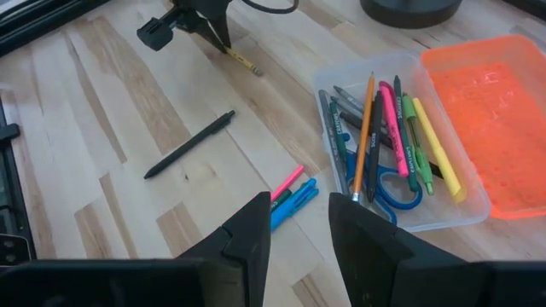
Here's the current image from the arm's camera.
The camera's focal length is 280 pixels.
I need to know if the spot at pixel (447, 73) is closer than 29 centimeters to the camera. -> No.
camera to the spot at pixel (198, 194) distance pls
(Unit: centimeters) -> ~33.8 centimeters.
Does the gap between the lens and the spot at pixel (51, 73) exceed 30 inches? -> No.
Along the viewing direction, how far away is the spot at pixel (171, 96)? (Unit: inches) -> ~16.4 inches.
